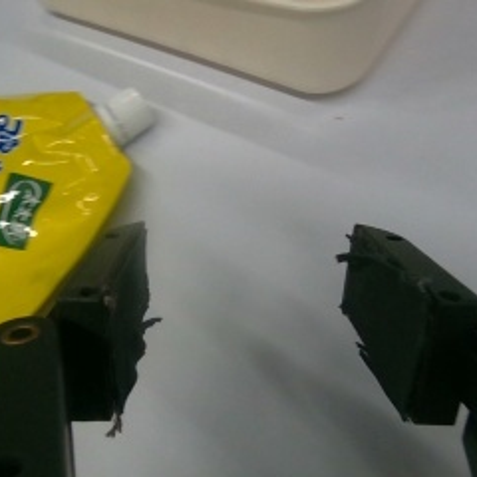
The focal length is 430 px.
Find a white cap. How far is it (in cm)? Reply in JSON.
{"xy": [126, 114], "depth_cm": 19.4}
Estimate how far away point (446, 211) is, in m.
0.163
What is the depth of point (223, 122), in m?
0.207
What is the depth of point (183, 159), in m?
0.201
